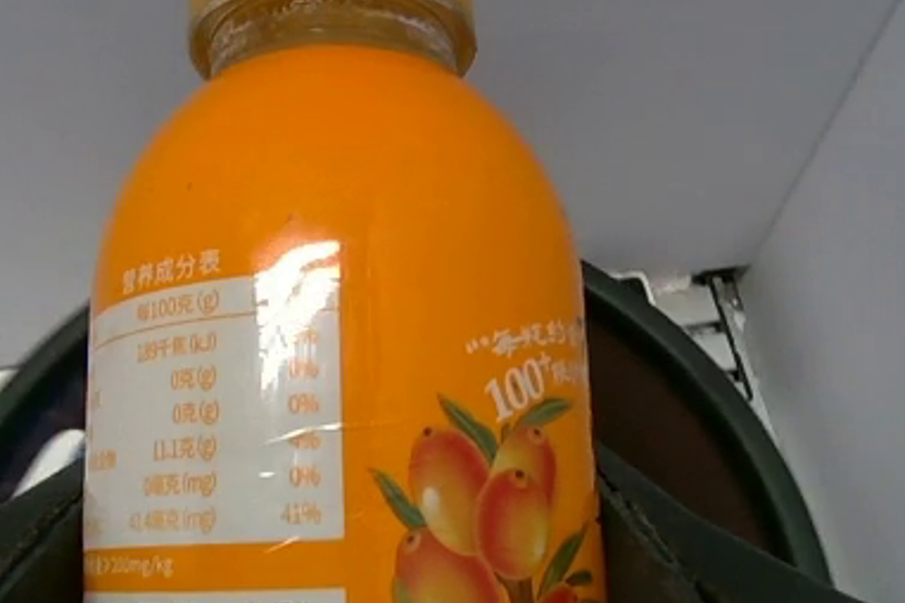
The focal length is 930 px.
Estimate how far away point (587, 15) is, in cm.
32.8
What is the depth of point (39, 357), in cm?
21.6
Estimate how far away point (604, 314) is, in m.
0.22
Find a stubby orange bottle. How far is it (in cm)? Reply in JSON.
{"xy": [331, 407], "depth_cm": 8.9}
